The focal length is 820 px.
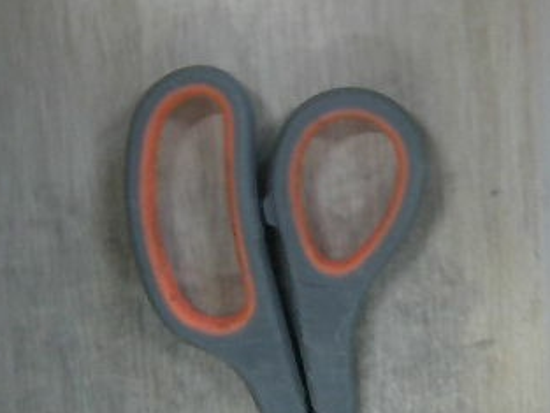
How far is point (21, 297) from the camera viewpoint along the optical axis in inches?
8.91

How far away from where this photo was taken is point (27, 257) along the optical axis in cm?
22.5

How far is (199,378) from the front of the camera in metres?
0.23

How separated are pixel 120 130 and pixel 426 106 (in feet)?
0.27

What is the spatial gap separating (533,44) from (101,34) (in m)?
0.11

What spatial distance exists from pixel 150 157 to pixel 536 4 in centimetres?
10.8

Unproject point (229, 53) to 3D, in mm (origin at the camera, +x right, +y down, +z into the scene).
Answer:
(-12, -40, 216)

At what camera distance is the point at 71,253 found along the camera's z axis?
22.4cm

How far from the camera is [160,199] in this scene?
0.22m

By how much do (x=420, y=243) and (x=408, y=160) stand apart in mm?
23

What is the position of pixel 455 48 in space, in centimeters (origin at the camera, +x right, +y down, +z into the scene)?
(4.7, -4.1, 21.2)

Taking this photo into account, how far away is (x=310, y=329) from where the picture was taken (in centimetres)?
21.3

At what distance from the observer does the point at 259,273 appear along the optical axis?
0.702 ft

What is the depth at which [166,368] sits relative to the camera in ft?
0.74

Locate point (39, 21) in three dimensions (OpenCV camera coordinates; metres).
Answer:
(-0.060, -0.047, 0.219)

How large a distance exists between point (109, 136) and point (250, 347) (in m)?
0.07

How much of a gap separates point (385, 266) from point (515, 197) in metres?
0.04

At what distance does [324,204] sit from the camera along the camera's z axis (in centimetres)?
21.9
